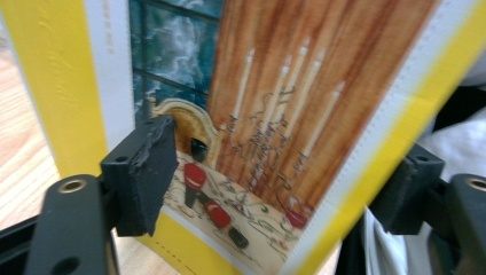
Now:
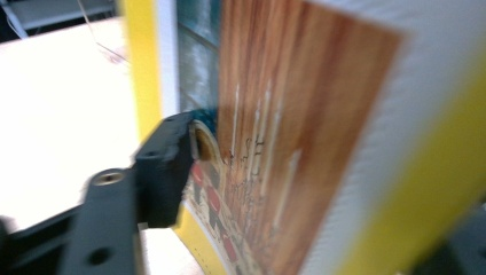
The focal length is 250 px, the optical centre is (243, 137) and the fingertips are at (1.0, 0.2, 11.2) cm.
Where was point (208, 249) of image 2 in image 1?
[180, 236]
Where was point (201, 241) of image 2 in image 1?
[170, 232]
